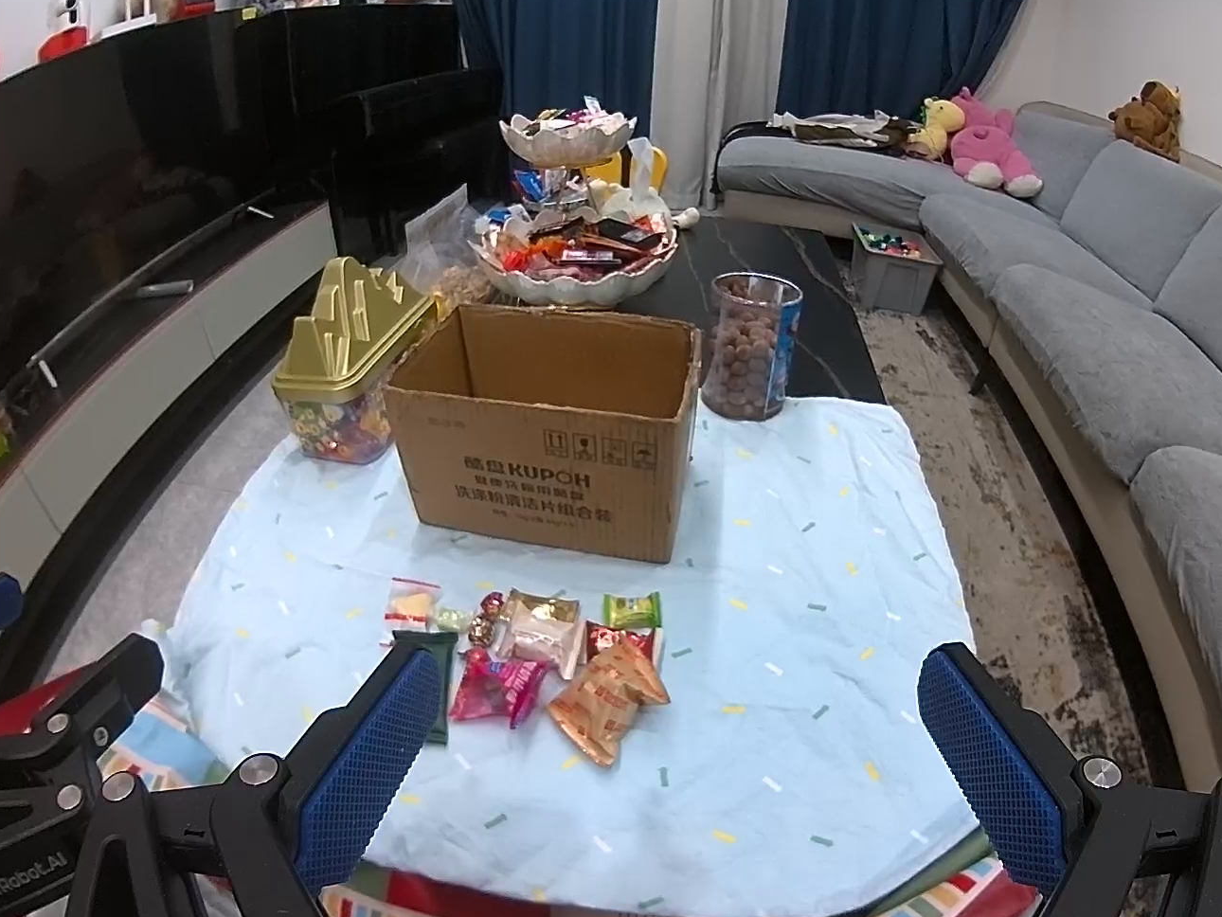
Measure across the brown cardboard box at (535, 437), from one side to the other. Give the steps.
Physical size ≈ 20.7 cm
Edge pixels: (521, 540), (553, 311)
Size in the image = √((553 − 521)² + (540 − 311)²) = 231 px
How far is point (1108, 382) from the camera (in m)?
0.828
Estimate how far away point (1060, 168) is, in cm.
173.2
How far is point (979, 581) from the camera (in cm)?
100.0
